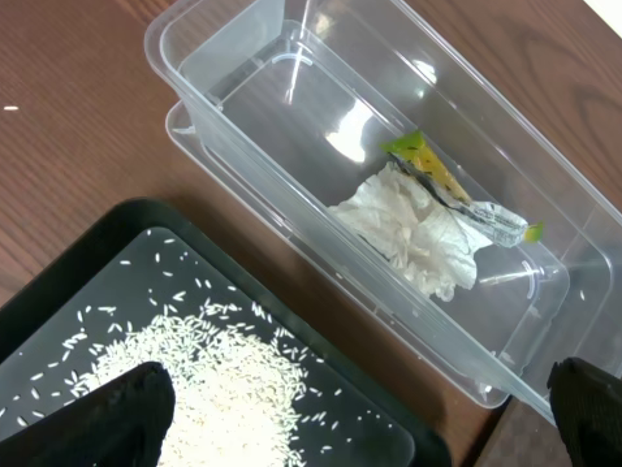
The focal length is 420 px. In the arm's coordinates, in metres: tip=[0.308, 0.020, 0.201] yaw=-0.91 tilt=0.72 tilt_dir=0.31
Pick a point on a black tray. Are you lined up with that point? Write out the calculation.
Black tray: at (379, 436)
Going straight down, the gripper lands at: (266, 341)
Offset right in the image ≈ 0.082 m
Offset up in the image ≈ -0.065 m
Image right, in the arm's axes = (cos(yaw), sin(yaw)) = (cos(-0.91), sin(-0.91)) = (0.614, -0.790)
Image up, in the arm's axes = (-sin(yaw), cos(yaw)) = (0.790, 0.614)
Move = offset right × image right + offset up × image up = 0.082 × (0.614, -0.790) + (-0.065) × (0.790, 0.614) = (-0.001, -0.105) m
New position = tip + move = (0.308, 0.020) + (-0.001, -0.105) = (0.307, -0.085) m
Distance to move = √((-0.001)² + (-0.105)²) = 0.105 m
Lined up (within 0.02 m)? 0.105 ≥ 0.02, so no
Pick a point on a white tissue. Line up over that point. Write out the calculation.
White tissue: at (409, 226)
Going straight down, the gripper lands at: (266, 341)
Offset right in the image ≈ 0.090 m
Offset up in the image ≈ 0.080 m
Image right, in the arm's axes = (cos(yaw), sin(yaw)) = (cos(-0.91), sin(-0.91)) = (0.614, -0.790)
Image up, in the arm's axes = (-sin(yaw), cos(yaw)) = (0.790, 0.614)
Move = offset right × image right + offset up × image up = 0.090 × (0.614, -0.790) + 0.080 × (0.790, 0.614) = (0.118, -0.022) m
New position = tip + move = (0.308, 0.020) + (0.118, -0.022) = (0.426, -0.002) m
Distance to move = √(0.118² + (-0.022)²) = 0.120 m
Lined up already (within 0.02 m)? 0.120 ≥ 0.02, so no
